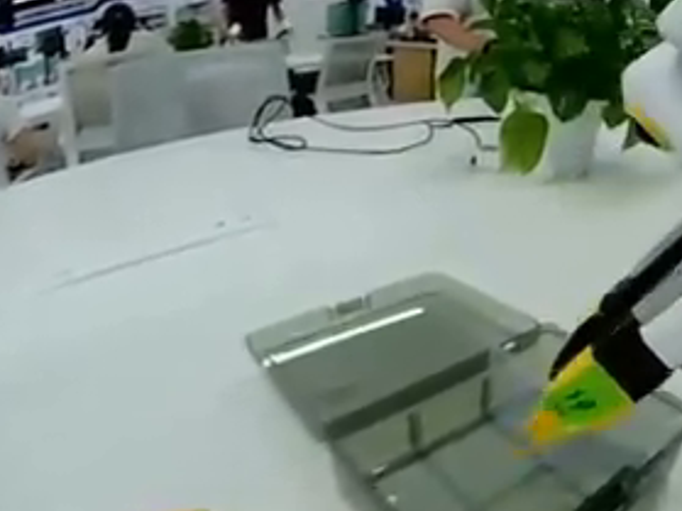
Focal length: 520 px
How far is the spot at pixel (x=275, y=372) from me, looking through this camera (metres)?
Looks like 0.310 metres.

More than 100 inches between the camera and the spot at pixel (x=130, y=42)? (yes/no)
no

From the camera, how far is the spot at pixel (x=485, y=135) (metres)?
Roughly 0.974 metres.

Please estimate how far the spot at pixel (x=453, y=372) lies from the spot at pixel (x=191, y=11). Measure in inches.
Estimated: 247.2 inches.

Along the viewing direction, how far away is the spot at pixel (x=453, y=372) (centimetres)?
Its depth is about 27.6 centimetres.

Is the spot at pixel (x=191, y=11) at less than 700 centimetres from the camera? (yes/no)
yes

